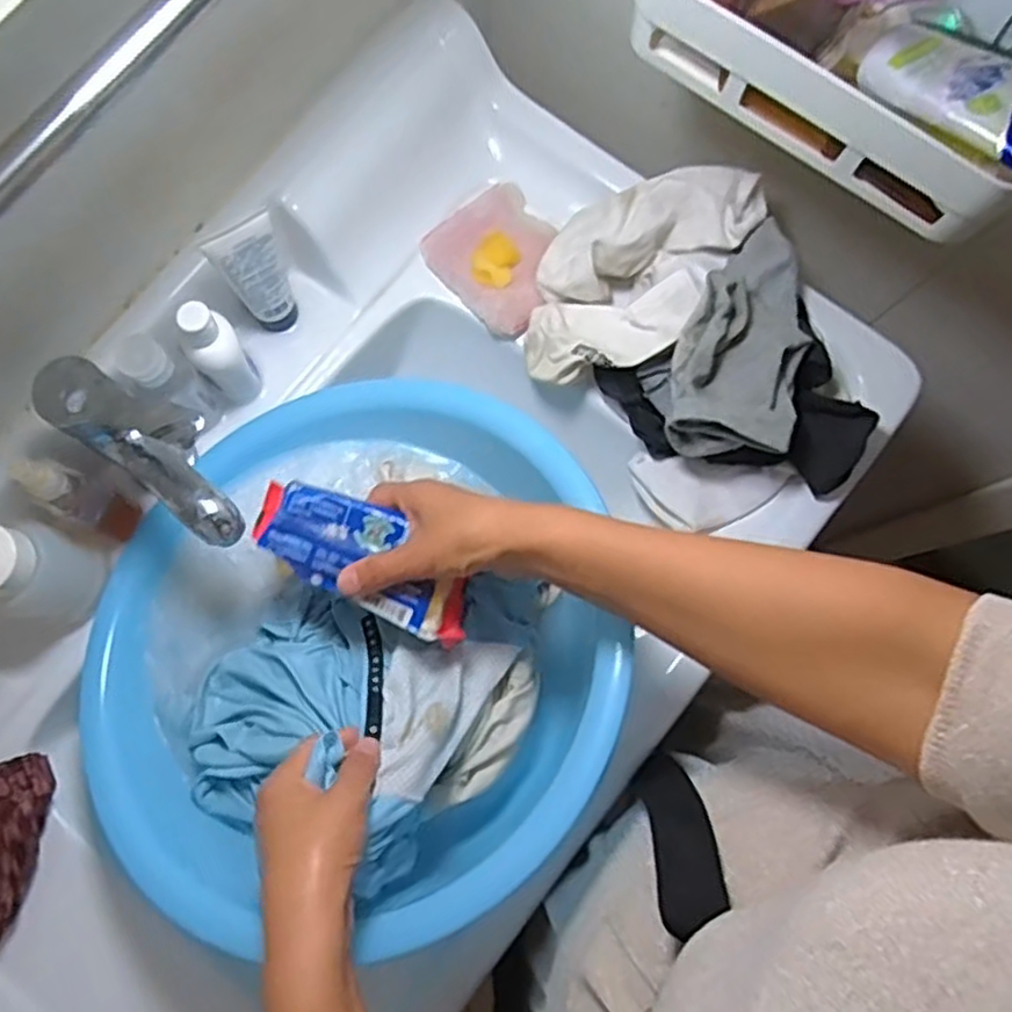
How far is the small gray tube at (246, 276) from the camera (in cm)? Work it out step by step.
Edge pixels: (233, 225), (287, 329)
Real size ≈ 8.5 cm
Size in the image = sqrt((287 - 233)^2 + (329 - 225)^2) = 117 px
Focal length ≈ 790 px
Distance from the camera = focal length * real size / size in the image = 790 * 8.5 / 117 = 57.4 cm
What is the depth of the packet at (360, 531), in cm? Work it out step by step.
Edge pixels: (262, 502), (465, 603)
Real size ≈ 14.4 cm
Size in the image = sqrt((465 - 262)^2 + (603 - 502)^2) = 227 px
Distance from the camera = focal length * real size / size in the image = 790 * 14.4 / 227 = 50.1 cm
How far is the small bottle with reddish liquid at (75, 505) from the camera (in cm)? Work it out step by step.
Edge pixels: (9, 474), (139, 519)
Real size ≈ 9.3 cm
Size in the image = sqrt((139 - 9)^2 + (519 - 474)^2) = 138 px
Distance from the camera = focal length * real size / size in the image = 790 * 9.3 / 138 = 53.2 cm
